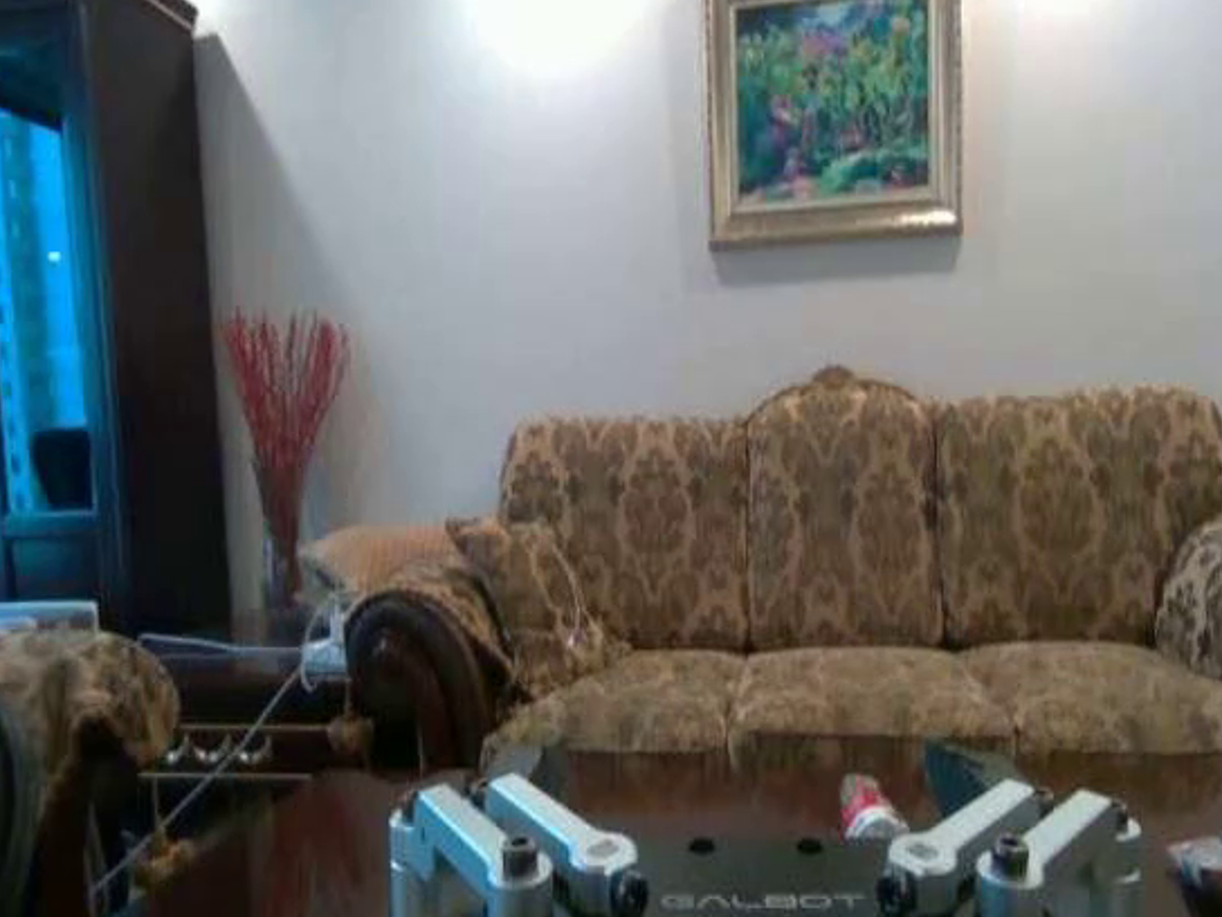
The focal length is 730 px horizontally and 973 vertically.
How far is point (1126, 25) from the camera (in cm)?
220.4
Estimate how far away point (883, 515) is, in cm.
205.1
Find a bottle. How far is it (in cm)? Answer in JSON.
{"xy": [865, 812], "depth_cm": 72.1}
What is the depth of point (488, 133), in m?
2.464
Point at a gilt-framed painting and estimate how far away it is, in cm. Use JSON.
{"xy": [832, 64], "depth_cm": 230.3}
